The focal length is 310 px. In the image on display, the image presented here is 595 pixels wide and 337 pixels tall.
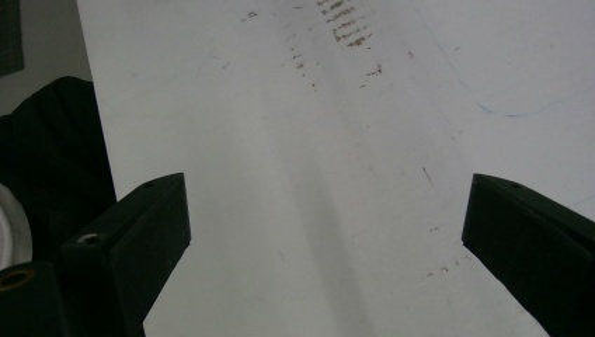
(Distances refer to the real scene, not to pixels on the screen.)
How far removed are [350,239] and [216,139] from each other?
13.4 centimetres

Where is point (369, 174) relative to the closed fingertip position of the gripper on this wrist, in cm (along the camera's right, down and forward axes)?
(4.7, -0.1, 12.3)

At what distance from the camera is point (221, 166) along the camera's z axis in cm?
24.9

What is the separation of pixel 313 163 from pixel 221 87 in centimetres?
10.8

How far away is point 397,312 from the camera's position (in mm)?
208

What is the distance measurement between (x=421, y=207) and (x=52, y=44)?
1.466 m

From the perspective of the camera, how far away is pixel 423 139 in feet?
0.784

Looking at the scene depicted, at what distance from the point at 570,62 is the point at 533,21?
0.046 metres

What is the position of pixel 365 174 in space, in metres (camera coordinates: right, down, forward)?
(0.053, 0.005, 0.236)

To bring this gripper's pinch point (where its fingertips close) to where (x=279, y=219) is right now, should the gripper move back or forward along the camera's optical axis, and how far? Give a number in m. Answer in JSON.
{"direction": "forward", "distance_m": 0.120}

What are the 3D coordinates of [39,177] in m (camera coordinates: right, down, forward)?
(-0.304, 0.011, 0.359)

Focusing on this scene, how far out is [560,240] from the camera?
0.210 ft

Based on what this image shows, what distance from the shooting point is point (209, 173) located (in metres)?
0.248

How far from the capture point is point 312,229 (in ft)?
0.750

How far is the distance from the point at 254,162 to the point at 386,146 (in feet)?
0.346

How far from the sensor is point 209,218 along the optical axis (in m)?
0.238

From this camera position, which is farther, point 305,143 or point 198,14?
point 198,14

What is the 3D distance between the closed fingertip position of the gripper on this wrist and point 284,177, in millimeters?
130

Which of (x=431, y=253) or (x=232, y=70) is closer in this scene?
(x=431, y=253)

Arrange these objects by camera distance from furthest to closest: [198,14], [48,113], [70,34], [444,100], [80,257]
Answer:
[70,34] > [48,113] > [198,14] > [444,100] > [80,257]

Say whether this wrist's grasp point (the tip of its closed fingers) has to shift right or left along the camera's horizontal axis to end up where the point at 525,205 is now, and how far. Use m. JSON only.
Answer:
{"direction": "right", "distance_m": 0.047}

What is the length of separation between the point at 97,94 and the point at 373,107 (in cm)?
25.0

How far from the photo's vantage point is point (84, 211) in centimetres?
36.2

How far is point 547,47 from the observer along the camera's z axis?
25.1 centimetres

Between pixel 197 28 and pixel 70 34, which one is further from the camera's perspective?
pixel 70 34

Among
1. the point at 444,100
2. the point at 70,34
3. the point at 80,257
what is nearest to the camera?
the point at 80,257

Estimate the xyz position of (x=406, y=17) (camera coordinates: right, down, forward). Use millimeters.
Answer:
(97, -134, 271)
